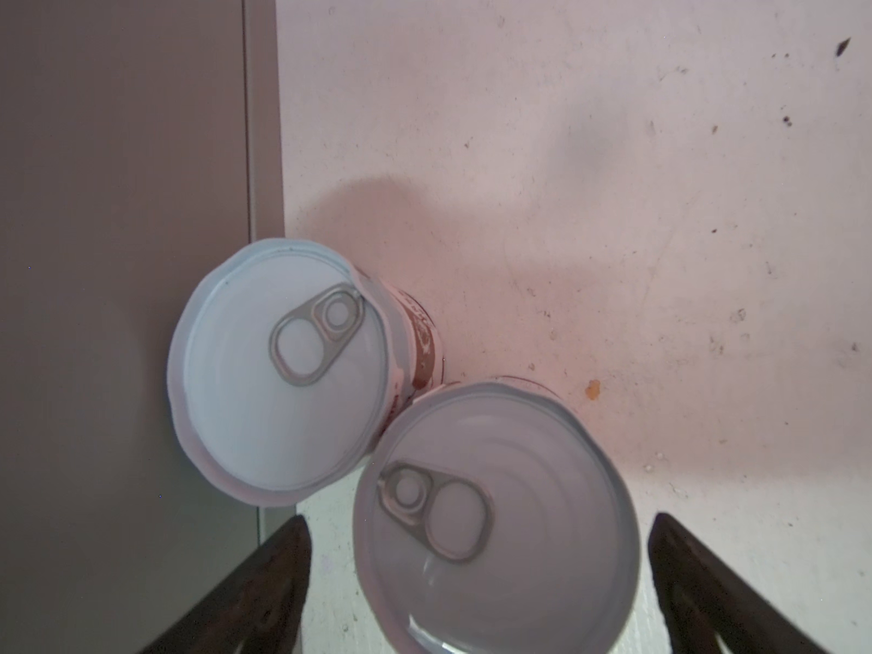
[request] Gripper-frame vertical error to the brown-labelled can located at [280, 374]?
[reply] up 2.5 centimeters
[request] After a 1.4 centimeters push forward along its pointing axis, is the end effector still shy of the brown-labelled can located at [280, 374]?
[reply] yes
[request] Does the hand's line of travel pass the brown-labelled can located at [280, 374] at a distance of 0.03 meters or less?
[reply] no
